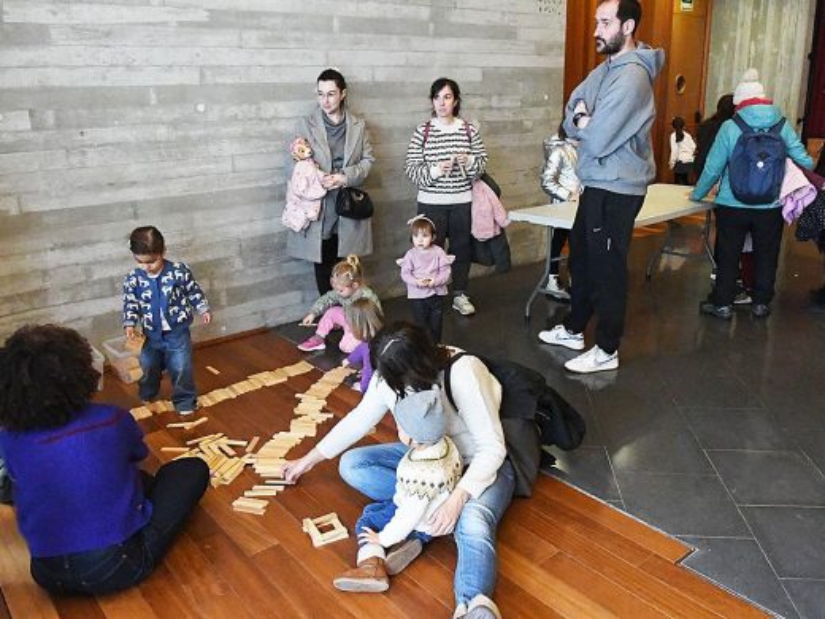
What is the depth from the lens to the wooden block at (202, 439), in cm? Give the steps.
Edges: (186, 444), (223, 433)
Physical size across the view: about 17.0 cm
Size in the image = sqrt((223 - 186)^2 + (444 - 433)^2) = 39 px
Focal length: about 750 px
Distance from the camera = focal length * physical size / size in the image = 750 * 17.0 / 39 = 326.9 cm
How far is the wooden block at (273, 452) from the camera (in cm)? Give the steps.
Edges: (257, 452), (288, 452)
Physical size across the view: about 13.0 cm
Size in the image = 288 - 257 = 31 px
Distance from the camera = focal length * physical size / size in the image = 750 * 13.0 / 31 = 314.5 cm
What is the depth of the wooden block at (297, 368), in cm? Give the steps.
Edges: (284, 376), (313, 365)
Physical size across the view: about 16.3 cm
Size in the image = sqrt((313 - 284)^2 + (376 - 365)^2) = 31 px
Distance from the camera = focal length * physical size / size in the image = 750 * 16.3 / 31 = 394.4 cm
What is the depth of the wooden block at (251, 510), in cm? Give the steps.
Edges: (232, 507), (264, 512)
Physical size across the view: about 11.8 cm
Size in the image = sqrt((264 - 232)^2 + (512 - 507)^2) = 32 px
Distance from the camera = focal length * physical size / size in the image = 750 * 11.8 / 32 = 276.6 cm
